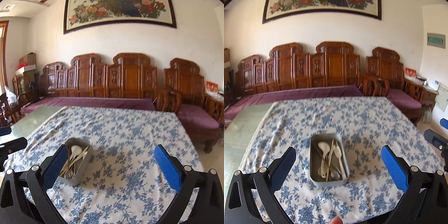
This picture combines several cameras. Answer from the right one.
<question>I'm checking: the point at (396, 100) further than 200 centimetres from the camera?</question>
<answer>no</answer>
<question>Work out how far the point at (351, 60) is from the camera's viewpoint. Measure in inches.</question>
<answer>53.1 inches, roughly.</answer>
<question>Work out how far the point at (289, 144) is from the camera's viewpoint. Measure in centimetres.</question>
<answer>The camera is 43.7 centimetres from the point at (289, 144).</answer>
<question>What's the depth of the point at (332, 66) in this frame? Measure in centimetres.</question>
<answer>About 135.4 centimetres from the camera.</answer>
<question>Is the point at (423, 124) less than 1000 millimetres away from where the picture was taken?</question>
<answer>no</answer>
